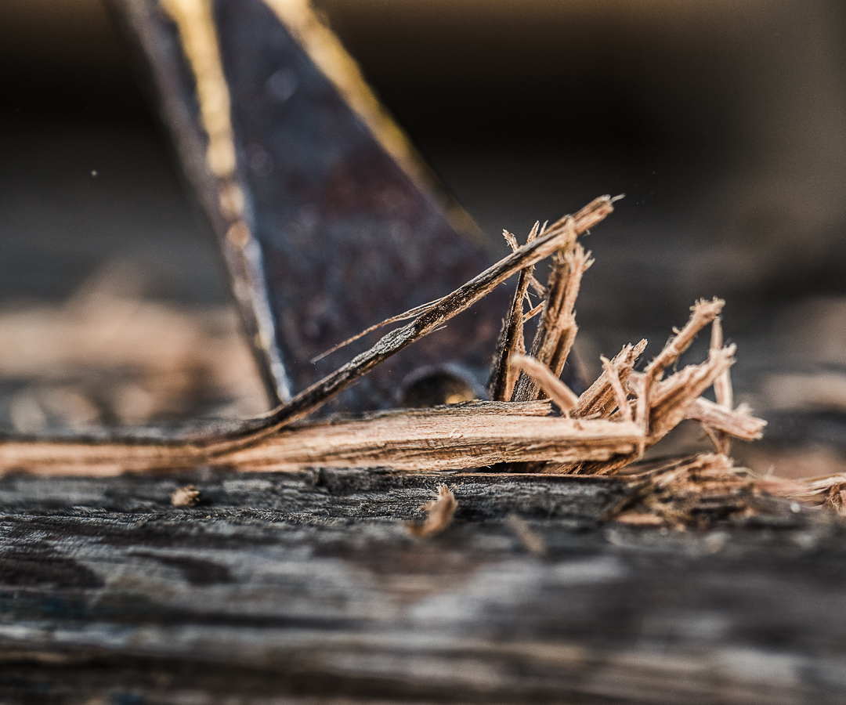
How far is the wood shaving located at (x=435, y=514) from me, looking through this camera? A rough figure will do. Spell it out.

eight centimetres

